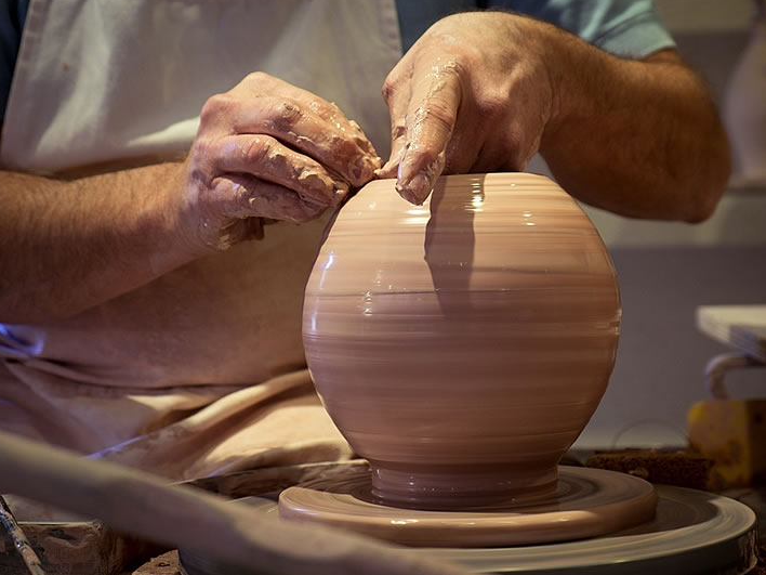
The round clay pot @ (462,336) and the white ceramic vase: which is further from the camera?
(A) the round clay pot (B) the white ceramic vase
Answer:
(B) the white ceramic vase
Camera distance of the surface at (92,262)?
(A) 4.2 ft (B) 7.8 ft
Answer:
(A) 4.2 ft
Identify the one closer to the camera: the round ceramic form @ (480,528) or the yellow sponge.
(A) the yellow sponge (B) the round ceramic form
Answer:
(B) the round ceramic form
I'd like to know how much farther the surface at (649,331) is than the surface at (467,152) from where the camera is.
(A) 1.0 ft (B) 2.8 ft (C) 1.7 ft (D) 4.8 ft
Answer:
(D) 4.8 ft
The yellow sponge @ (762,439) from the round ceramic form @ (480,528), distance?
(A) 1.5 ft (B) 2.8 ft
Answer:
(A) 1.5 ft
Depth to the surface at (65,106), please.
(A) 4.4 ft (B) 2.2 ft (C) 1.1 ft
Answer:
(A) 4.4 ft
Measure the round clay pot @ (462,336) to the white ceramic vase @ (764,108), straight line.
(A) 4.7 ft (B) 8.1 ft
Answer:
(A) 4.7 ft
